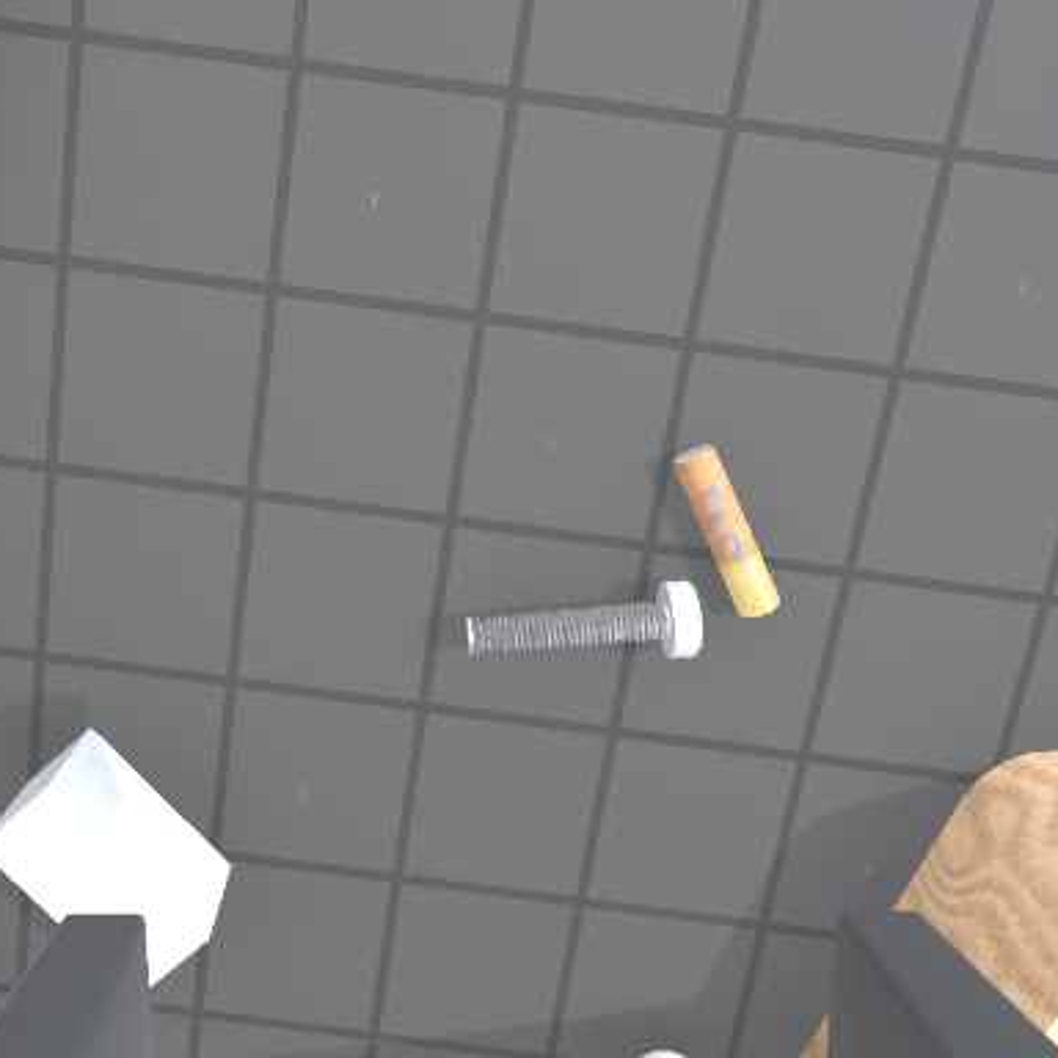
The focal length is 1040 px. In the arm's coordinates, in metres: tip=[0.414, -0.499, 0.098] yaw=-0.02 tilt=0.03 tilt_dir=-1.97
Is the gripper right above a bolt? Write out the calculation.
Bolt: pixel (602, 624)
Spot straight below the gripper: (442, 600)
Offset right in the image ≈ 0.039 m
Offset up in the image ≈ -0.001 m
Image right, in the arm's axes = (cos(yaw), sin(yaw)) = (cos(-0.02), sin(-0.02)) = (1.000, -0.020)
Image up, in the arm's axes = (-sin(yaw), cos(yaw)) = (0.020, 1.000)
Move = offset right · image right + offset up · image up = 0.039 · (1.000, -0.020) + (-0.001) · (0.020, 1.000) = (0.039, -0.002) m
New position = tip + move = (0.414, -0.499) + (0.039, -0.002) = (0.453, -0.501) m
Distance to move = √(0.039² + (-0.002)²) = 0.039 m
Lined up (within 0.02 m)? 0.039 ≥ 0.02, so no
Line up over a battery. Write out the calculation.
Battery: pixel (725, 530)
Spot straight below the gripper: (442, 600)
Offset right in the image ≈ 0.069 m
Offset up in the image ≈ 0.021 m
Image right, in the arm's axes = (cos(yaw), sin(yaw)) = (cos(-0.02), sin(-0.02)) = (1.000, -0.020)
Image up, in the arm's axes = (-sin(yaw), cos(yaw)) = (0.020, 1.000)
Move = offset right · image right + offset up · image up = 0.069 · (1.000, -0.020) + 0.021 · (0.020, 1.000) = (0.069, 0.020) m
New position = tip + move = (0.414, -0.499) + (0.069, 0.020) = (0.483, -0.479) m
Distance to move = √(0.069² + 0.020²) = 0.072 m
Already lined up (within 0.02 m)? 0.072 ≥ 0.02, so no
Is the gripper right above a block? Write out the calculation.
Block: pixel (111, 852)
Spot straight below the gripper: (442, 600)
Offset right in the image ≈ -0.080 m
Offset up in the image ≈ -0.052 m
Image right, in the arm's axes = (cos(yaw), sin(yaw)) = (cos(-0.02), sin(-0.02)) = (1.000, -0.020)
Image up, in the arm's axes = (-sin(yaw), cos(yaw)) = (0.020, 1.000)
Move = offset right · image right + offset up · image up = -0.080 · (1.000, -0.020) + (-0.052) · (0.020, 1.000) = (-0.081, -0.050) m
New position = tip + move = (0.414, -0.499) + (-0.081, -0.050) = (0.333, -0.549) m
Distance to move = √((-0.081)² + (-0.050)²) = 0.095 m
Lined up (within 0.02 m)? 0.095 ≥ 0.02, so no
